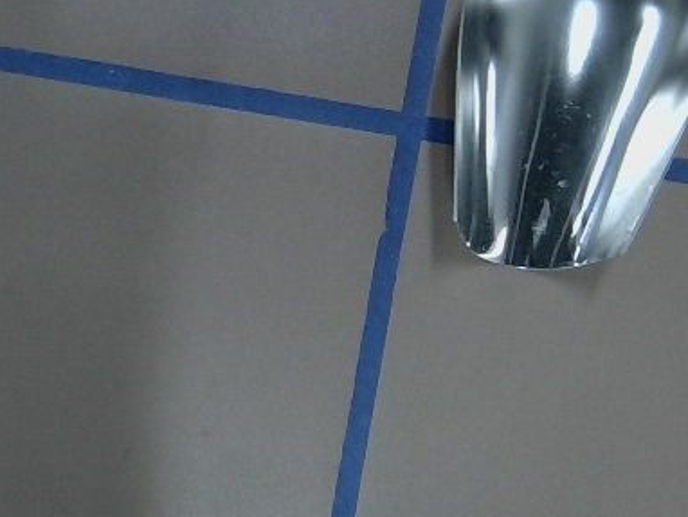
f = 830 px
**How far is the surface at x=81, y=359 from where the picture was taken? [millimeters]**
I'd say 331 millimeters.

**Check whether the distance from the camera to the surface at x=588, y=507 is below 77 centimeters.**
yes

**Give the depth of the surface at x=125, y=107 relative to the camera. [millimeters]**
Approximately 332 millimeters.

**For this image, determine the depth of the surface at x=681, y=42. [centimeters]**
About 32.1 centimeters from the camera.

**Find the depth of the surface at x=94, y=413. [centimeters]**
33.2 centimeters.

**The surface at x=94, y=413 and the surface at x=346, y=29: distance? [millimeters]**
It's about 187 millimeters.

